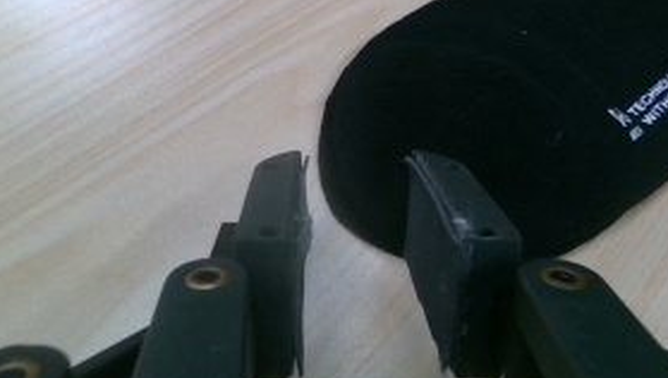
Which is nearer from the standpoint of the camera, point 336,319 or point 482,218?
point 482,218

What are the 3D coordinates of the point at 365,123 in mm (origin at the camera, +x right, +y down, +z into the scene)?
(8, -17, 132)

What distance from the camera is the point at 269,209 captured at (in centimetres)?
8.1

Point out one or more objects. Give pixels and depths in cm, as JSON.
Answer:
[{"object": "sock", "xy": [566, 80], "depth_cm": 14.6}]

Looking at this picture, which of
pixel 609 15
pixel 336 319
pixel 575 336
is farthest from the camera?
pixel 609 15

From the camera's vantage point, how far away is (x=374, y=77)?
14.3cm

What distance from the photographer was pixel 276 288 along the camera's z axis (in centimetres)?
7.3

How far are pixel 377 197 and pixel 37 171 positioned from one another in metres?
0.087

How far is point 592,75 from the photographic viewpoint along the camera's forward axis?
0.496 ft

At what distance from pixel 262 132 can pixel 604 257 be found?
9.2cm

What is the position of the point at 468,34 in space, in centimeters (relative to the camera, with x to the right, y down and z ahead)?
(4.1, -4.7, 15.8)

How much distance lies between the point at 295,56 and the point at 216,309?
0.358ft

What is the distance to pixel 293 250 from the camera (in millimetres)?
74

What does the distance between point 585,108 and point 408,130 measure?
4.8cm

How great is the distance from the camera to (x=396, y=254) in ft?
0.413

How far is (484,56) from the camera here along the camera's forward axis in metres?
0.148

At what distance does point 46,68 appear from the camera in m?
0.146

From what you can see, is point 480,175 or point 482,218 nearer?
point 482,218
